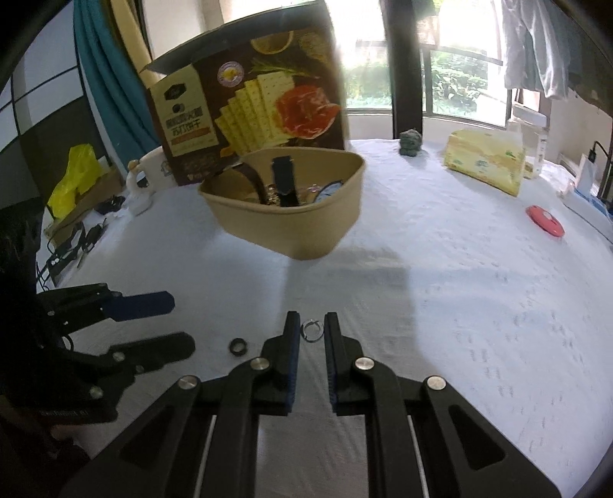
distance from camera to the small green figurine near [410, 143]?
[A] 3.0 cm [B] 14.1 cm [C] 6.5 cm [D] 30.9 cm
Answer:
D
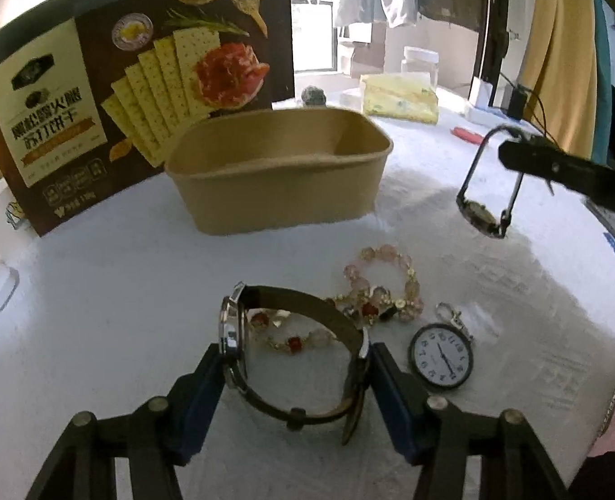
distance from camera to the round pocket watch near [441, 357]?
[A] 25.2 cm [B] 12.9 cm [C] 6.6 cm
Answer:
B
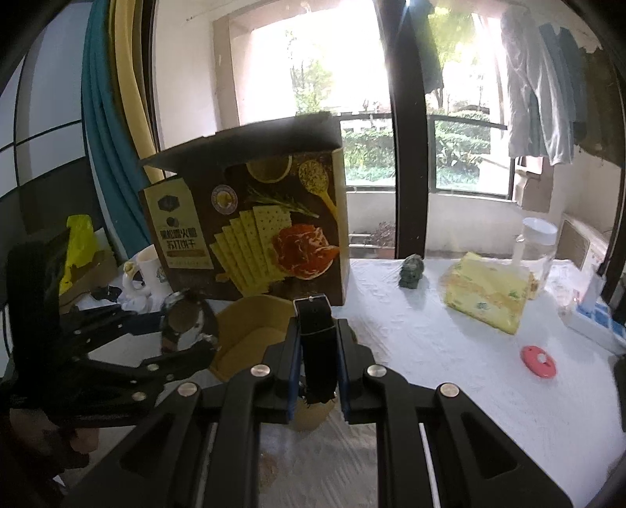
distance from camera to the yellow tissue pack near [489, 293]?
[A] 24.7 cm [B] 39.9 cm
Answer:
A
